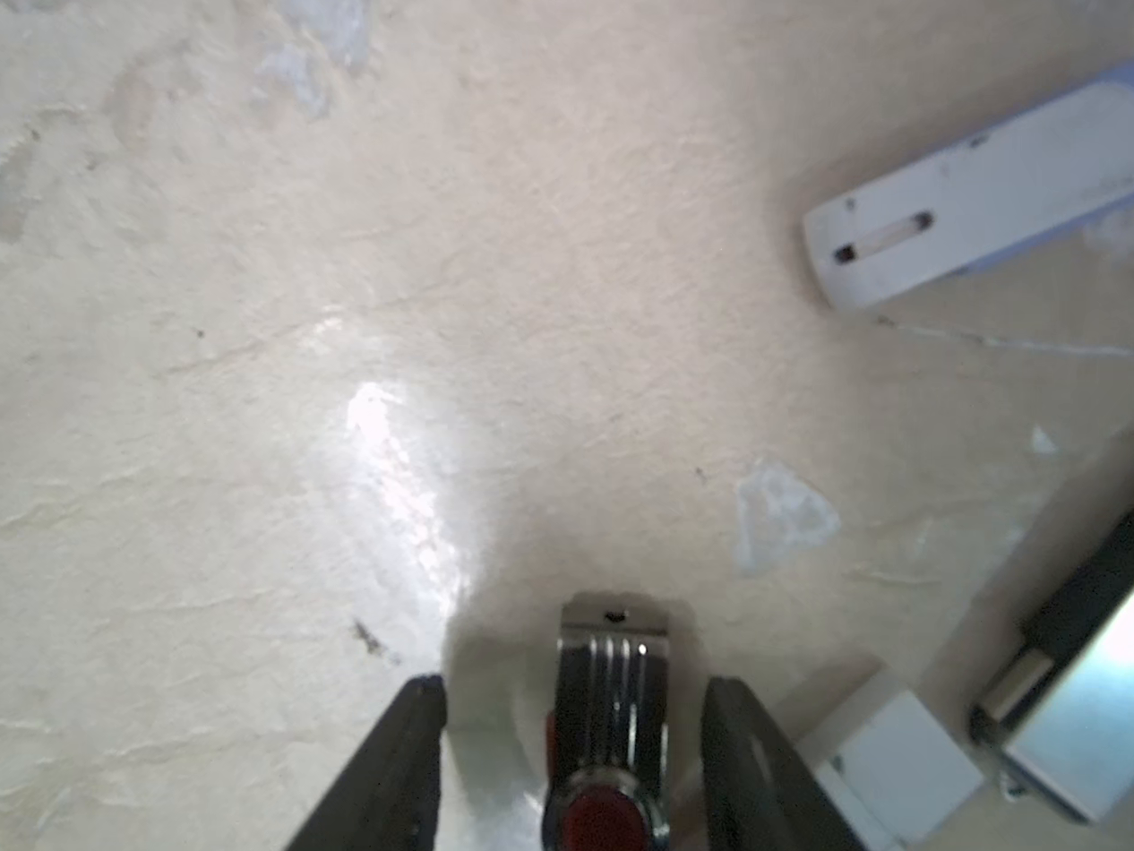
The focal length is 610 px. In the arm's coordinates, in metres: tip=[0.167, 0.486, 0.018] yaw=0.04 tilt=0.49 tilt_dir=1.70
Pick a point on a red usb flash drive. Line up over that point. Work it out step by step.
Red usb flash drive: at (614, 762)
Going straight down, the gripper lands at: (577, 719)
Offset right in the image ≈ 0.006 m
Offset up in the image ≈ -0.003 m
Image right, in the arm's axes = (cos(yaw), sin(yaw)) = (cos(0.04), sin(0.04)) = (0.999, 0.040)
Image up, in the arm's axes = (-sin(yaw), cos(yaw)) = (-0.040, 0.999)
Move = offset right × image right + offset up × image up = 0.006 × (0.999, 0.040) + (-0.003) × (-0.040, 0.999) = (0.006, -0.003) m
Target = tip + move = (0.167, 0.486) + (0.006, -0.003) = (0.173, 0.483) m
Distance to move = √(0.006² + (-0.003)²) = 0.007 m
Lined up already (within 0.02 m)? 0.007 < 0.02, so yes
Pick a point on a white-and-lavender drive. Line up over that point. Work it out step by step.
White-and-lavender drive: at (1027, 176)
Going straight down, the gripper lands at: (577, 719)
Offset right in the image ≈ 0.064 m
Offset up in the image ≈ 0.077 m
Image right, in the arm's axes = (cos(yaw), sin(yaw)) = (cos(0.04), sin(0.04)) = (0.999, 0.040)
Image up, in the arm's axes = (-sin(yaw), cos(yaw)) = (-0.040, 0.999)
Move = offset right × image right + offset up × image up = 0.064 × (0.999, 0.040) + 0.077 × (-0.040, 0.999) = (0.061, 0.079) m
Target = tip + move = (0.167, 0.486) + (0.061, 0.079) = (0.228, 0.565) m
Distance to move = √(0.061² + 0.079²) = 0.100 m
Lined up already (within 0.02 m)? 0.100 ≥ 0.02, so no
